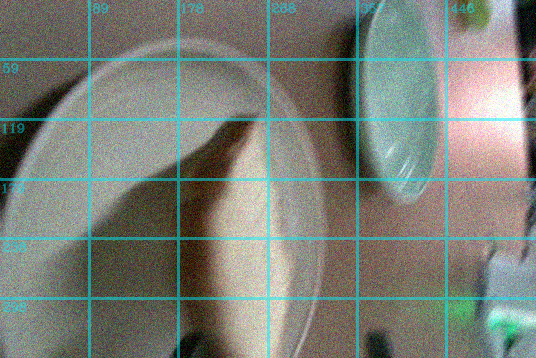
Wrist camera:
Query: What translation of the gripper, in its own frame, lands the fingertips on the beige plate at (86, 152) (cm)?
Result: Left 8.5 centimetres / up 7.1 centimetres / forward 3.3 centimetres.
